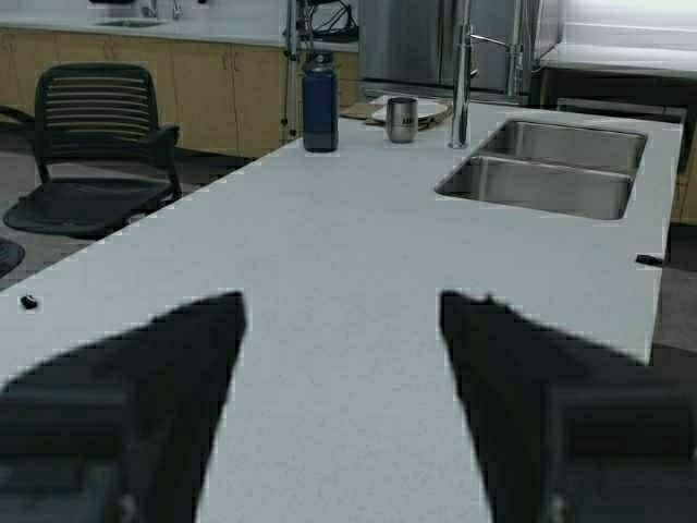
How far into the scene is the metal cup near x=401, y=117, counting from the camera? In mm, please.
1743mm

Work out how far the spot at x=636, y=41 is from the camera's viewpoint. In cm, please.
344cm

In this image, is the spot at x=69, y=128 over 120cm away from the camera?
yes

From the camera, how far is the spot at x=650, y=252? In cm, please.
121cm

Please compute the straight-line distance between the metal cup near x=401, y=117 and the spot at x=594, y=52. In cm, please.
205cm

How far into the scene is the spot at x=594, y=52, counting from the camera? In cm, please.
339cm

